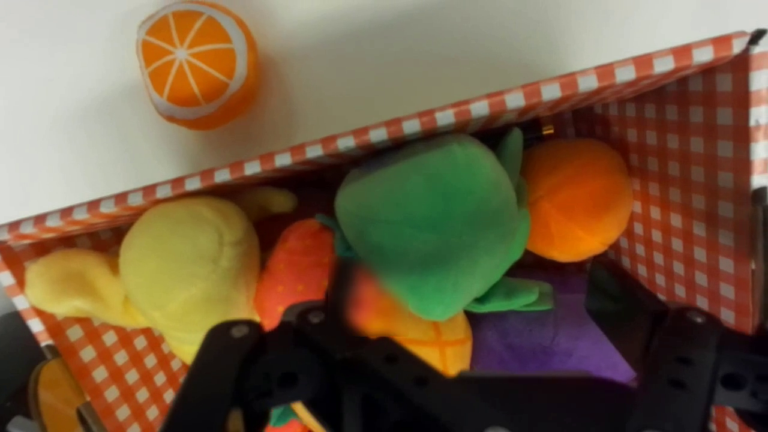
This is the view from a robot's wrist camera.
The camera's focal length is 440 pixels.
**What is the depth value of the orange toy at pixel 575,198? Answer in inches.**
Looks like 7.1 in.

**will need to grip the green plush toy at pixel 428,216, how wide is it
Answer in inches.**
Somewhere near 2.2 in.

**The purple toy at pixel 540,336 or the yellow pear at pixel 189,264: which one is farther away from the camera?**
The purple toy is more distant.

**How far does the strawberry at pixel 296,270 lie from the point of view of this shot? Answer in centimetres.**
Roughly 15.9 cm from the viewpoint.

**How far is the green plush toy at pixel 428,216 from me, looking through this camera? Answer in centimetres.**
Approximately 14.2 cm.

